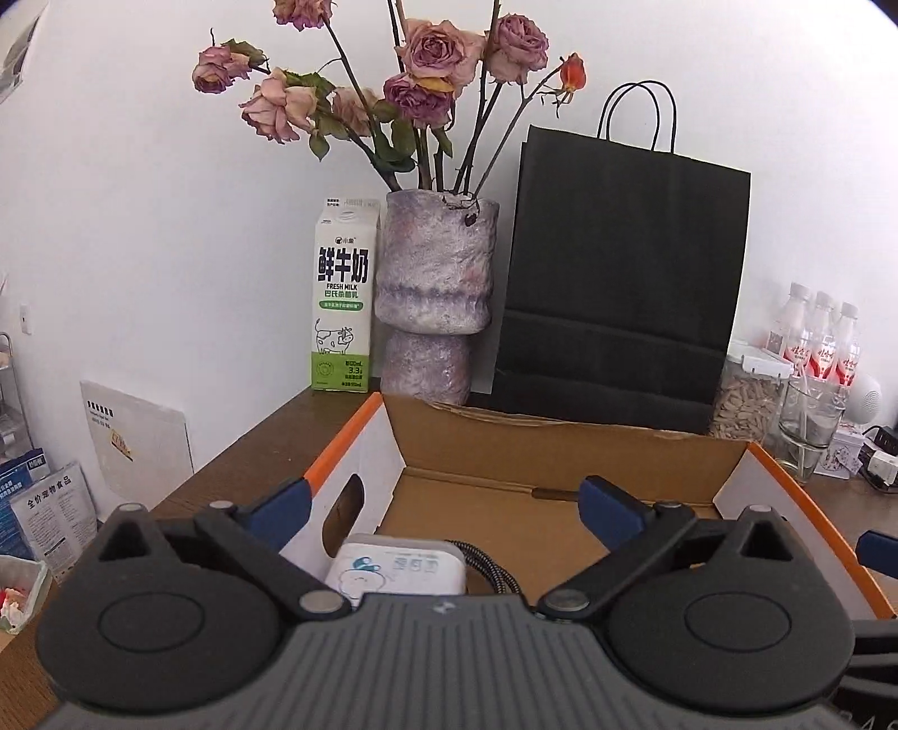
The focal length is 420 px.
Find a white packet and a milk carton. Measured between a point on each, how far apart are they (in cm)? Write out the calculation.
White packet: pixel (402, 569), depth ≈ 17.1 cm
Milk carton: pixel (342, 297), depth ≈ 46.7 cm
Difference across the image ≈ 20.2 cm
Depth difference = 46.7 - 17.1 = 29.6 cm
Straight-line distance = sqrt(difference across the image^2 + depth difference^2) = sqrt(20.2^2 + 29.6^2) = 35.8 cm
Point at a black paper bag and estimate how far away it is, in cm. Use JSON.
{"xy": [623, 280], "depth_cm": 39.3}
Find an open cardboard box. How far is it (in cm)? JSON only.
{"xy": [561, 449], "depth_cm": 31.7}
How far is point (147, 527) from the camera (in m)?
0.071
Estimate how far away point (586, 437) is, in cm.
31.1
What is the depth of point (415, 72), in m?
0.275
